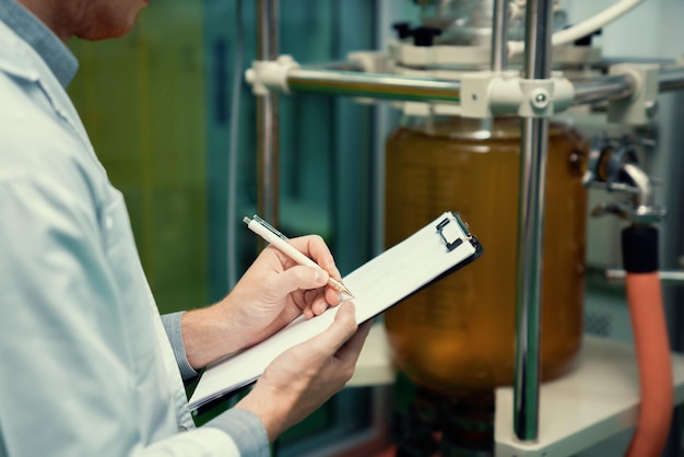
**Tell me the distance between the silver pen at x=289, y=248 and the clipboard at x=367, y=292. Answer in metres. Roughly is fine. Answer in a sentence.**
The vector from the silver pen at x=289, y=248 to the clipboard at x=367, y=292 has a length of 0.1 m.

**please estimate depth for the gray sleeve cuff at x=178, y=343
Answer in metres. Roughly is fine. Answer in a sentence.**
The range from the camera to the gray sleeve cuff at x=178, y=343 is 1.5 m.

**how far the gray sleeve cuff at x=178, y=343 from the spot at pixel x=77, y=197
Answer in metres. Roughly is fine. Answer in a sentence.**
The segment joining the gray sleeve cuff at x=178, y=343 and the spot at pixel x=77, y=197 has a length of 0.4 m.

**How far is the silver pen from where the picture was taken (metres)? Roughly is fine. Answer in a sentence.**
The silver pen has a depth from the camera of 1.4 m.

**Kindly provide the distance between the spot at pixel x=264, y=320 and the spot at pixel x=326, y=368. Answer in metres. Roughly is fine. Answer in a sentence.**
Measured point to point, the spot at pixel x=264, y=320 and the spot at pixel x=326, y=368 are 0.2 m apart.

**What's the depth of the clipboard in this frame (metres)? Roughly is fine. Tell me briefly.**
The camera is separated from the clipboard by 1.4 m.

